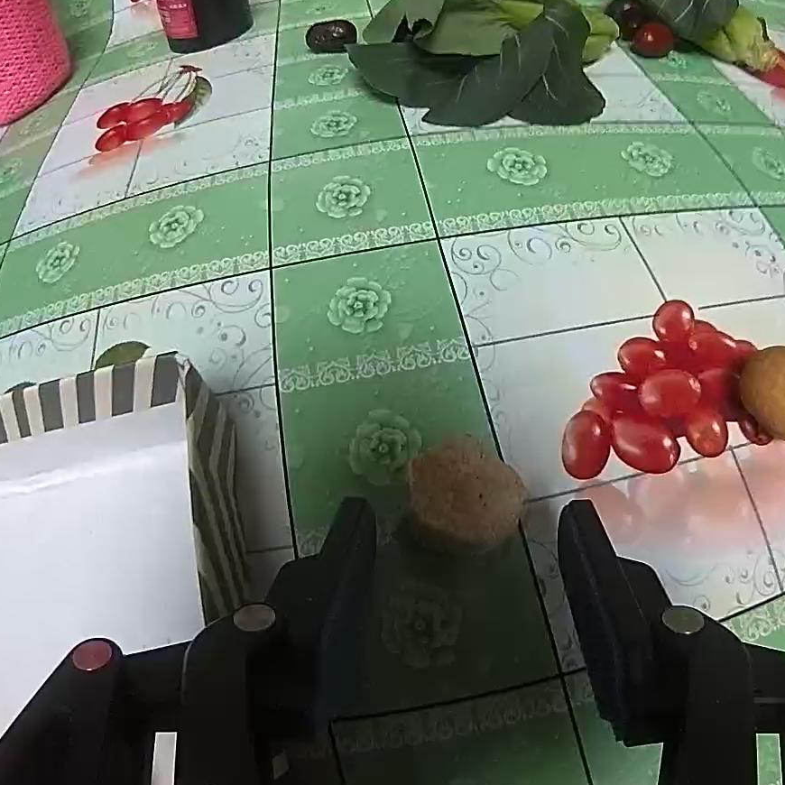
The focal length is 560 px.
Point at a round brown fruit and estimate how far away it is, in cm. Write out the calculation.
Position in the image: (466, 495)
Edge pixels: (407, 484), (524, 507)
Apparent span = sqrt((524 - 407)^2 + (507 - 484)^2) = 119 px
Real span: about 2.9 cm
Distance from the camera = focal length * real span / apparent span = 560 * 2.9 / 119 = 13.6 cm
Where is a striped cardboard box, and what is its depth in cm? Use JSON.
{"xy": [210, 462], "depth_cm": 11.6}
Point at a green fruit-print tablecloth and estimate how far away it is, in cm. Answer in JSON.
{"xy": [379, 230], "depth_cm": 18.9}
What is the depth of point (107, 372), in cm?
11.6
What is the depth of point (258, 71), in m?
0.249
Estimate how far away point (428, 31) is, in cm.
20.5
